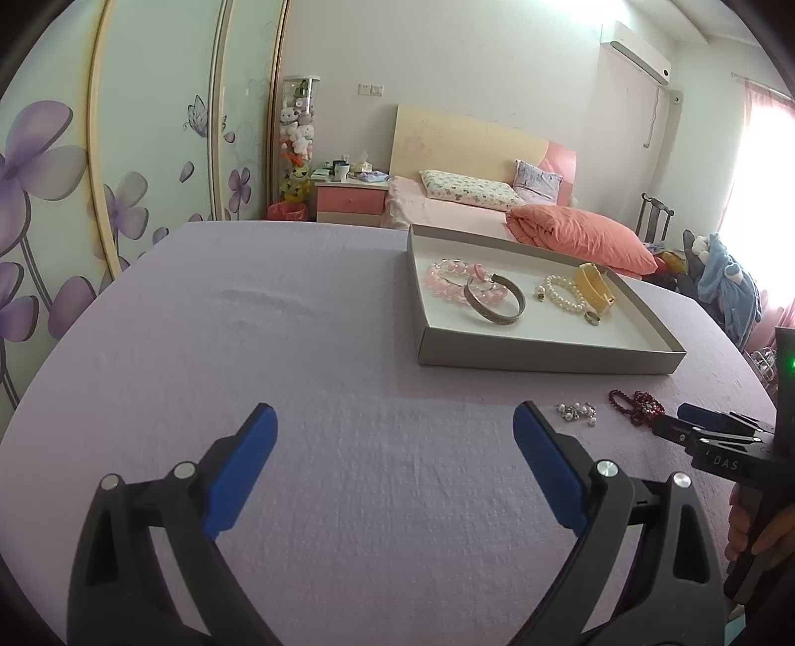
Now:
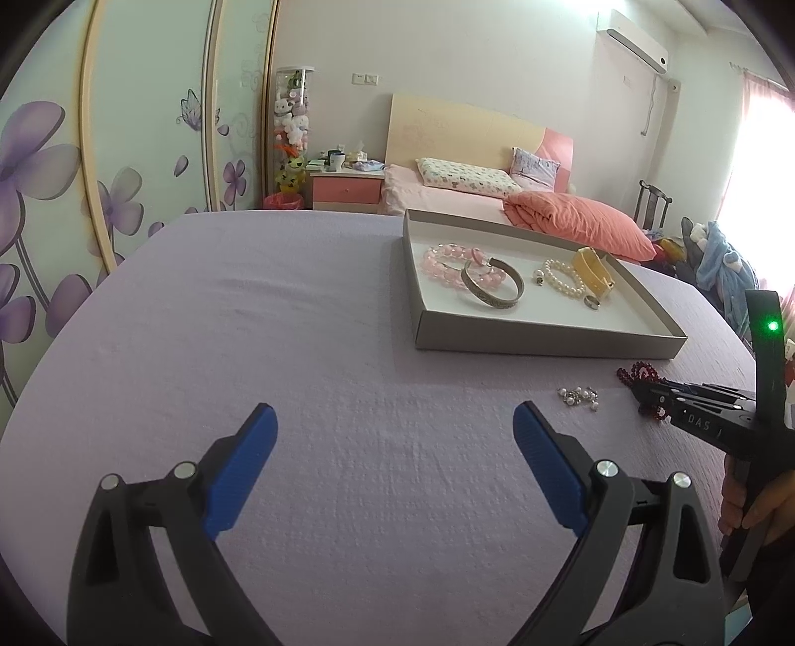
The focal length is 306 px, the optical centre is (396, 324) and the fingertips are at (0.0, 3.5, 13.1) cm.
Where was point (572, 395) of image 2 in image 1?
[570, 410]
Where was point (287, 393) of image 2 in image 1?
[288, 404]
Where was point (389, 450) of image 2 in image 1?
[390, 463]
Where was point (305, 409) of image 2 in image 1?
[308, 421]
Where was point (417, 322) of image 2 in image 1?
[420, 338]
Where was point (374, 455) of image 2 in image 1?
[375, 467]
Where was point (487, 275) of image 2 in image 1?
[489, 291]
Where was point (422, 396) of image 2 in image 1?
[422, 411]
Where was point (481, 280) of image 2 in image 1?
[483, 296]
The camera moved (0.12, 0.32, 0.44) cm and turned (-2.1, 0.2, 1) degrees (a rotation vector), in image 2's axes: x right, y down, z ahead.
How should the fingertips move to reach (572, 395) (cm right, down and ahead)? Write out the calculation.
Same point in image 1: (570, 410)
Lens distortion: too large to triangulate
Depth by eye ≈ 19.8 cm
Right of the camera ≈ 13.2 cm
Down from the camera ≈ 5.3 cm
Offset = (right, down, depth) − fingertips = (13.2, 5.3, 19.8) − (0.0, 3.5, 13.1) = (13.2, 1.8, 6.7) cm
Is that point where the fingertips would close? no
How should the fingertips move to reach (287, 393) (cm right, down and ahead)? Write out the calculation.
Same point in image 1: (288, 404)
Lens distortion: small
With the camera's turn undone = (288, 404) rotated by (2.1, -0.2, -1) degrees = (289, 394)
Shift in x = 289 − 287 = 2 px, too small to triangulate
Depth by eye ≈ 17.7 cm
Right of the camera ≈ -6.7 cm
Down from the camera ≈ 4.2 cm
Offset = (right, down, depth) − fingertips = (-6.7, 4.2, 17.7) − (0.0, 3.5, 13.1) = (-6.7, 0.7, 4.6) cm
Is that point where the fingertips would close? no
